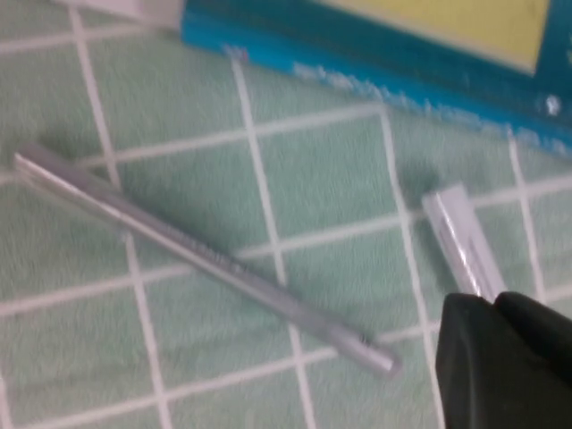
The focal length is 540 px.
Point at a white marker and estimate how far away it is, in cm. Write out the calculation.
Pixel: (460, 241)
Edges: (443, 254), (485, 237)
Size in pixels = √((485 - 443)² + (254 - 237)²) = 45 px
Actual size ≈ 1.8 cm
Distance = focal length · actual size / size in pixels = 540 · 1.8 / 45 = 21.6 cm
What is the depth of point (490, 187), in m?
0.22
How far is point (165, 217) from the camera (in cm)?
20.0
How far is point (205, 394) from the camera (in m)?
0.20
